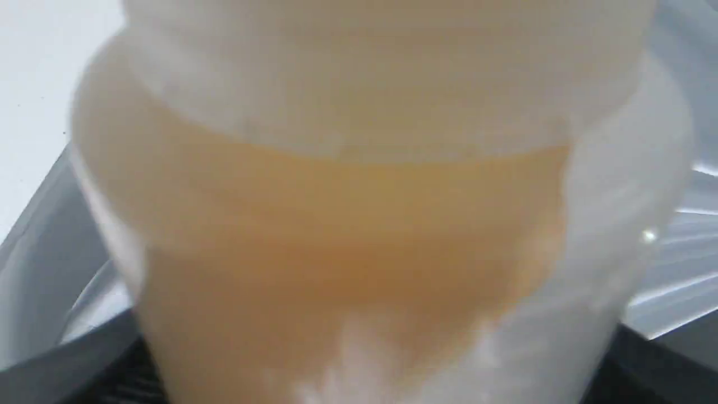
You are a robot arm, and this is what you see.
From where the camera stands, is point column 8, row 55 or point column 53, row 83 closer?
point column 8, row 55

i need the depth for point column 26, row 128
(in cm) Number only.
33.7

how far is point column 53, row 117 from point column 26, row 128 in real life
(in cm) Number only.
1.9

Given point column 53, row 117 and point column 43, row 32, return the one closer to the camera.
point column 43, row 32

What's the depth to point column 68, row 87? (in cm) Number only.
34.2

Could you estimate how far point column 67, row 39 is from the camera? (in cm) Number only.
30.9

